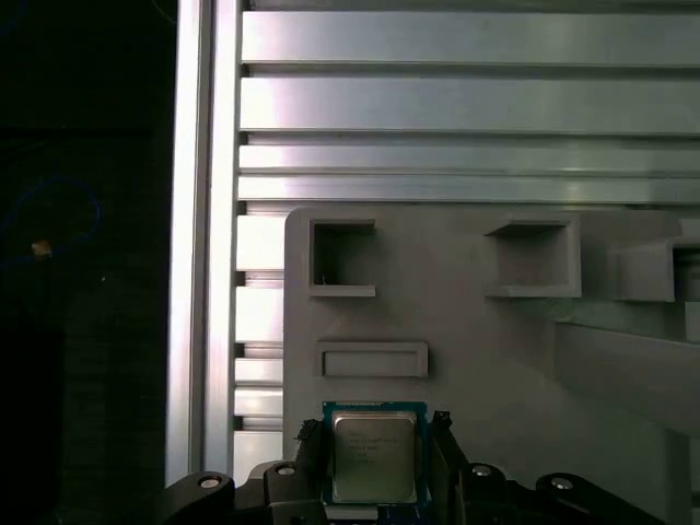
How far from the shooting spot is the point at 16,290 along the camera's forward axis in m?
1.108

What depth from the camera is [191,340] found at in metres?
0.242

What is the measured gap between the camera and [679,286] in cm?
21.7

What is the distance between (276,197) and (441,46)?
5.08 inches

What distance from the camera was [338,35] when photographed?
25.0 cm

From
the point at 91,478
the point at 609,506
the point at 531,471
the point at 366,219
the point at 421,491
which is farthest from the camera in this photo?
the point at 91,478

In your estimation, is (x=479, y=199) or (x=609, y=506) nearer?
(x=609, y=506)

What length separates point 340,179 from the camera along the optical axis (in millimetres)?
246

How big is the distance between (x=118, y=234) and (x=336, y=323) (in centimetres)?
106.4

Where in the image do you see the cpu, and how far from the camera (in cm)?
[374, 457], 15.2 cm

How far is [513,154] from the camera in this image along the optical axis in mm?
246

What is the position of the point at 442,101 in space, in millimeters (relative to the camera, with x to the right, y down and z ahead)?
(54, -96, 247)

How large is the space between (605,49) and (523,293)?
16.2 centimetres

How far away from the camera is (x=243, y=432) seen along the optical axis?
240 mm

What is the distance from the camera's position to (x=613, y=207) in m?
0.245

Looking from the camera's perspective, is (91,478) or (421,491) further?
(91,478)

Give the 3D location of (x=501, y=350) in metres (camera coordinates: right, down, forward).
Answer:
(0.082, 0.044, 0.233)

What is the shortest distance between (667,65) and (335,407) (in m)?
0.267
